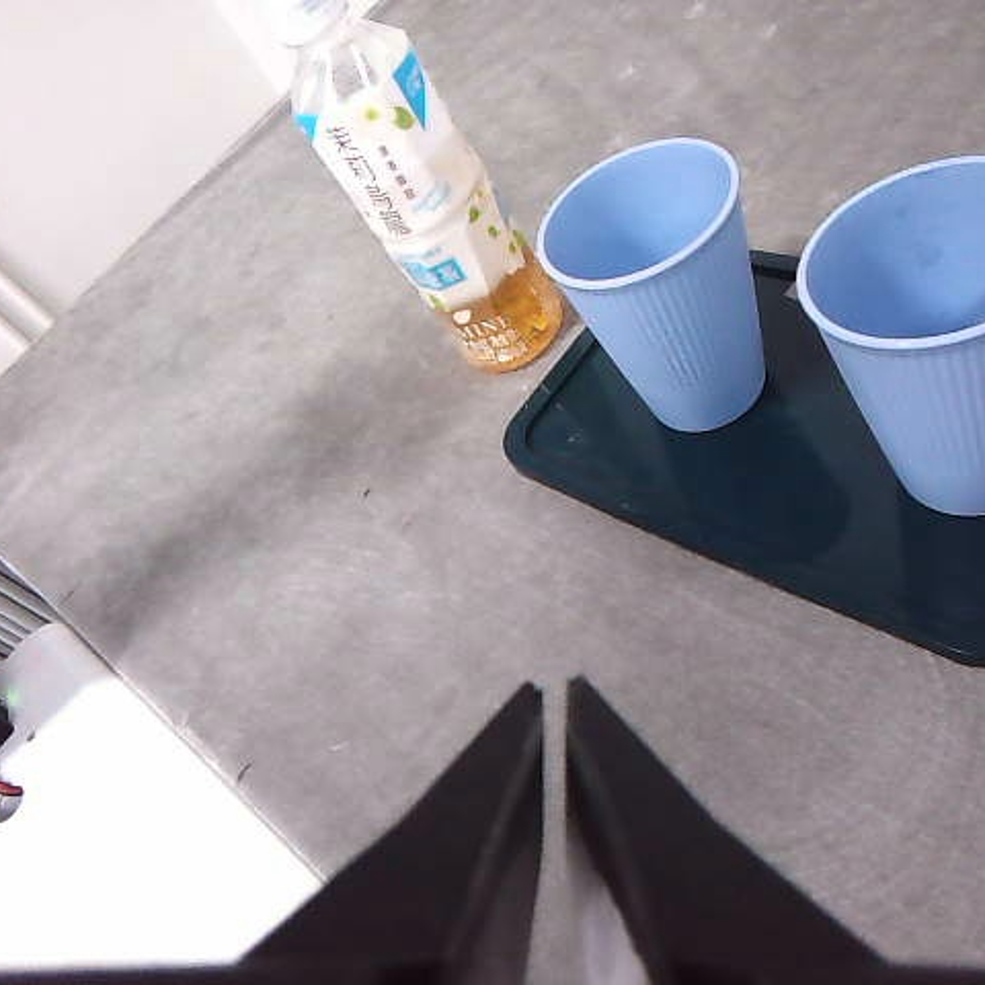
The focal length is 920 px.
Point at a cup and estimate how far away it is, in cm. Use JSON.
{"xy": [645, 241], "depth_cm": 40.8}
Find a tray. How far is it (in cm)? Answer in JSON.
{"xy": [786, 493], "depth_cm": 38.7}
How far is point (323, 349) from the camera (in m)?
0.610
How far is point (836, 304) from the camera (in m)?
0.319
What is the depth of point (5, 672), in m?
0.558
